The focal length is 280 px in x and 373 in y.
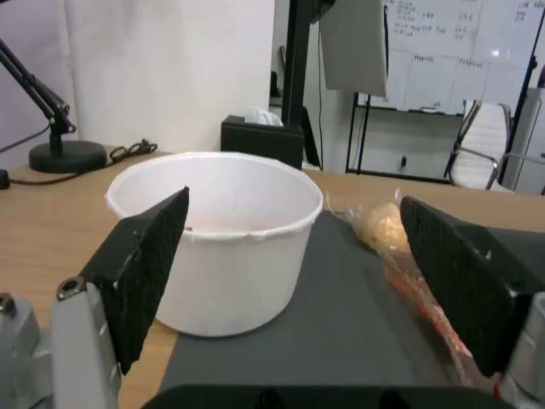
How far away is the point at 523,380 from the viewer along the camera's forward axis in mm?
68

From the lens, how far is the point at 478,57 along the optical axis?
104.23 inches

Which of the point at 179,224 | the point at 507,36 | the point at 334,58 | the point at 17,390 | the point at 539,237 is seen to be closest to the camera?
the point at 17,390

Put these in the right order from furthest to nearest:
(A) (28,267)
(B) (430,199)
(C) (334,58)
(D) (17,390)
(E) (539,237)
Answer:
(C) (334,58) → (B) (430,199) → (E) (539,237) → (A) (28,267) → (D) (17,390)

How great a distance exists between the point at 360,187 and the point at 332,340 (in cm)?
47.6

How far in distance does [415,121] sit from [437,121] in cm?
24.5

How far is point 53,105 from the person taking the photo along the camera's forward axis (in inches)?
23.20

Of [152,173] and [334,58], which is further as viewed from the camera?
[334,58]

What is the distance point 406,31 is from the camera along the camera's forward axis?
8.437 feet

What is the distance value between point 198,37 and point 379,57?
4.117 feet

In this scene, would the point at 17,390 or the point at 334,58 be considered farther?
the point at 334,58

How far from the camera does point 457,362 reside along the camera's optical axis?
0.838 ft

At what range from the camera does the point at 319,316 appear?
309 mm

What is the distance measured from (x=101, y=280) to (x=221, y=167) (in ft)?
1.14

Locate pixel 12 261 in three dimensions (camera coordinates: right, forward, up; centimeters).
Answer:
(-31.9, 33.5, -5.2)

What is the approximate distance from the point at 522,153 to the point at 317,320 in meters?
3.66

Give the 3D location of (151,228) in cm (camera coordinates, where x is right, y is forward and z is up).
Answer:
(-4.2, 9.7, -0.6)

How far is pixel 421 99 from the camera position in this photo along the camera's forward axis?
272.1cm

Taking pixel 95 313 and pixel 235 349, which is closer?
pixel 95 313

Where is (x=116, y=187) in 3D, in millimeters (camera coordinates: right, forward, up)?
(-165, 291, 14)

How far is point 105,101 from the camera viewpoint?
76.6cm

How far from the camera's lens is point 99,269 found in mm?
80

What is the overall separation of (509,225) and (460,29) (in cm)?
267.8
